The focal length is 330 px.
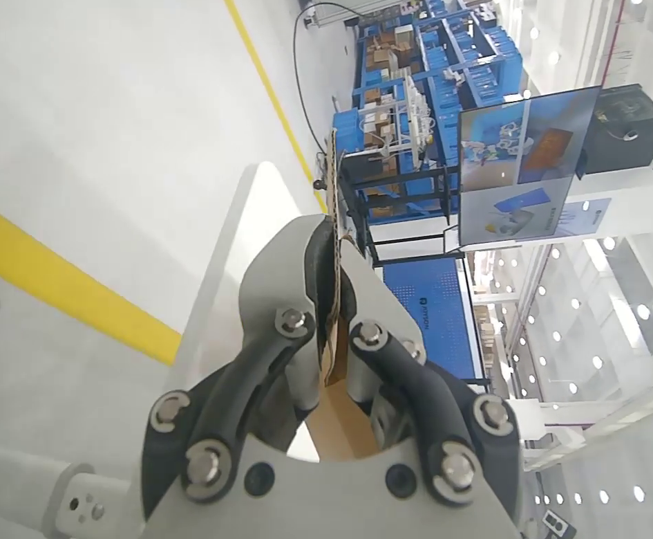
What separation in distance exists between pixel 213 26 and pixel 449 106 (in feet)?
9.497

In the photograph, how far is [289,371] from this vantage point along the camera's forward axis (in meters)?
0.089

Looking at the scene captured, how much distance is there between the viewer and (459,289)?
378.6cm

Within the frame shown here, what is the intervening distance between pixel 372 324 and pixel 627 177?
419.3cm

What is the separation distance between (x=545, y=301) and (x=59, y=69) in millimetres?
7035

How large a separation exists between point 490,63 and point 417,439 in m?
4.675

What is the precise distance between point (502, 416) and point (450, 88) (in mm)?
4350

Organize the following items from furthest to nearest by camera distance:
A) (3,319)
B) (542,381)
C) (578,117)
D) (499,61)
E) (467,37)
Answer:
1. (542,381)
2. (467,37)
3. (499,61)
4. (578,117)
5. (3,319)

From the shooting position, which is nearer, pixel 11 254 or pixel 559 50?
pixel 11 254

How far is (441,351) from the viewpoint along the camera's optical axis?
3.483m

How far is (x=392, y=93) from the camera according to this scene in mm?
4049

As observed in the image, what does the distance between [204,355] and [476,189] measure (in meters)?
2.634

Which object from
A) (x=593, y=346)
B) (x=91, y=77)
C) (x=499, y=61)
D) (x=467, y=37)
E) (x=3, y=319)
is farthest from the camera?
(x=593, y=346)

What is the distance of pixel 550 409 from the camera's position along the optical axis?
18.677ft

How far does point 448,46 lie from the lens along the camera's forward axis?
417.4cm

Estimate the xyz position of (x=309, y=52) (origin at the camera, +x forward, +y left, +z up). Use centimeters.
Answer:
(261.7, 14.1, 181.0)

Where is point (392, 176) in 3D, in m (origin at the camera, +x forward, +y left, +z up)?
(2.727, -0.551, 0.777)

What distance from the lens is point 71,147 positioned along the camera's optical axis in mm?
731

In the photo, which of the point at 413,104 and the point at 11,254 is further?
the point at 413,104

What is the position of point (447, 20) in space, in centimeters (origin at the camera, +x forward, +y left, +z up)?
(451.4, -179.4, 368.3)

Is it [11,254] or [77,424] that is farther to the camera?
[77,424]

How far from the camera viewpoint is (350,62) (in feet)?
14.279

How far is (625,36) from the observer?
143.00 inches
